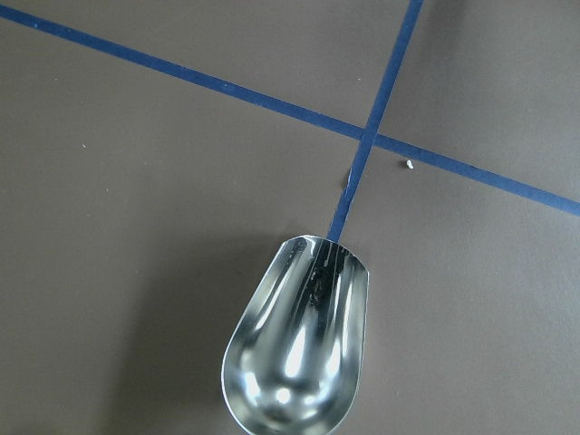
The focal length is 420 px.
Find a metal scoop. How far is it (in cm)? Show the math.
Position in the image: (293, 358)
Opposite edges: (235, 330), (363, 344)
Apparent size = √((363 - 235)² + (344 - 330)²) = 129 px
Actual size ≈ 9.7 cm
Depth = focal length × actual size / apparent size = 420 × 9.7 / 129 = 31.6 cm
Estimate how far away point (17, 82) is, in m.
0.343
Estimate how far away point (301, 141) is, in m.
0.341
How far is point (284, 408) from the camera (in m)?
0.308
